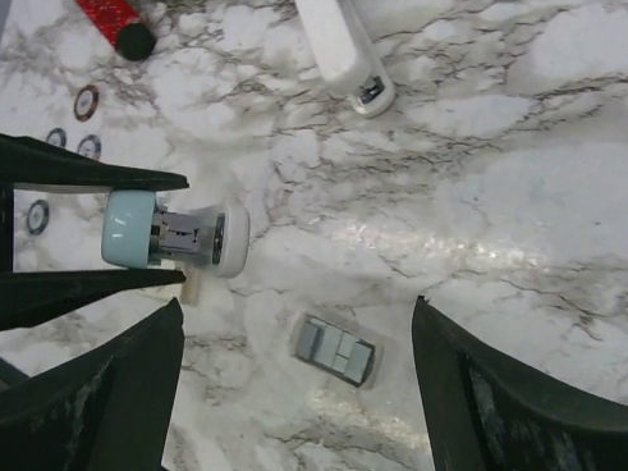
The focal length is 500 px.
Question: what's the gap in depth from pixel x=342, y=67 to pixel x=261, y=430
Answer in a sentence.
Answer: I'd say 4.7 cm.

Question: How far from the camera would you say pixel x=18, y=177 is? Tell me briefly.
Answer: Roughly 15.9 cm.

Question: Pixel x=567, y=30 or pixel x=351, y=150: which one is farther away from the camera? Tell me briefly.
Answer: Looks like pixel x=351, y=150.

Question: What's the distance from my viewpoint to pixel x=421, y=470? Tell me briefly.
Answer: Around 27.7 cm.

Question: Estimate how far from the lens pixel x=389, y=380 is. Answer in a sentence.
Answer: The camera is 29.7 cm from pixel x=389, y=380.

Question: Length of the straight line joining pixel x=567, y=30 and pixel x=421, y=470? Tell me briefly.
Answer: Roughly 25.9 cm in a straight line.

